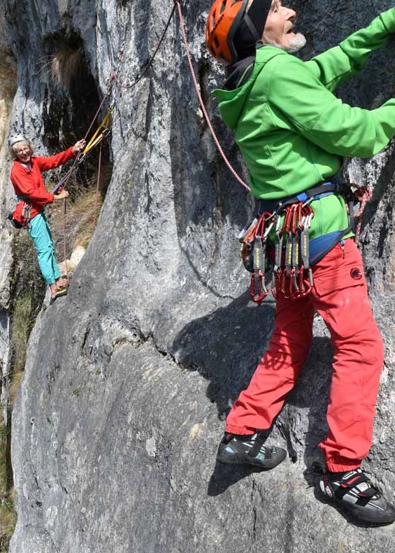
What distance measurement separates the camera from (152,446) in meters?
4.07

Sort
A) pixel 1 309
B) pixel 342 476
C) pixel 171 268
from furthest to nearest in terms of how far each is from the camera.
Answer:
pixel 1 309, pixel 171 268, pixel 342 476

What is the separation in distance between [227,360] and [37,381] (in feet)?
11.6

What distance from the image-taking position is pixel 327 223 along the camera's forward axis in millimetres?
2742

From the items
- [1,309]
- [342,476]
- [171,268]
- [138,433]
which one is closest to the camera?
[342,476]

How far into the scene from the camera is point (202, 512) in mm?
3420

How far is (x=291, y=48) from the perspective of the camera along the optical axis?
9.38ft

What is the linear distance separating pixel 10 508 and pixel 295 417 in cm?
732

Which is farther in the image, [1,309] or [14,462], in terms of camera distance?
[1,309]

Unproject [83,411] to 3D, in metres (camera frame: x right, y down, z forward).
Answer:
(-0.99, 1.17, 5.33)

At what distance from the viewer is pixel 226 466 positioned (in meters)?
3.34

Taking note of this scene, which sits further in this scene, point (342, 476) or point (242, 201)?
point (242, 201)

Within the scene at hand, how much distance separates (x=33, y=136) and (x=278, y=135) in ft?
26.9

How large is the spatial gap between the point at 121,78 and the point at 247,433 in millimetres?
4713

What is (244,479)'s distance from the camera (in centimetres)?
320

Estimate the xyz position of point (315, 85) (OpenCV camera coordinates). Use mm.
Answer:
(522, -842, 2585)

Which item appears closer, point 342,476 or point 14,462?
point 342,476

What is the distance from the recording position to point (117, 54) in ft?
22.2

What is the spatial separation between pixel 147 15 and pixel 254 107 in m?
3.98

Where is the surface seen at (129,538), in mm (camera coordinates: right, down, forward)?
(-459, 1784, 4175)

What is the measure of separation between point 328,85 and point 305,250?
35.7 inches

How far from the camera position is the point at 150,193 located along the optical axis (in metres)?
5.46

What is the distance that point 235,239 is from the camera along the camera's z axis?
4417 millimetres
